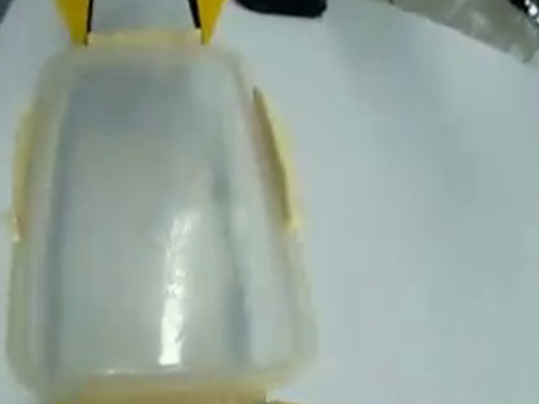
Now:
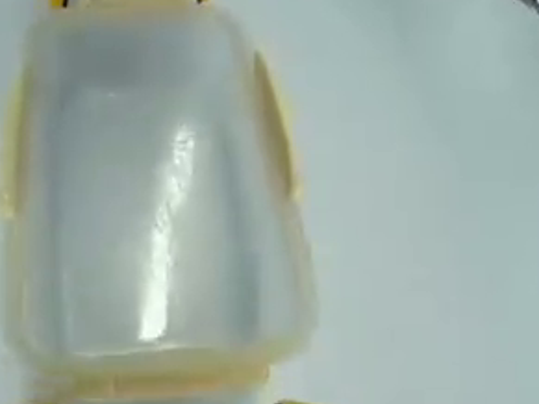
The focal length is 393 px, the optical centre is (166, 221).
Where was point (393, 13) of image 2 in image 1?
[459, 209]
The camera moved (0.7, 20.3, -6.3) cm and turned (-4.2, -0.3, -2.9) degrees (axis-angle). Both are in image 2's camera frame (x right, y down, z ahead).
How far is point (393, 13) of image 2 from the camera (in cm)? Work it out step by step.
In image 1: (459, 209)
Lens distortion: too large to triangulate
Depth ~ 32.2 cm
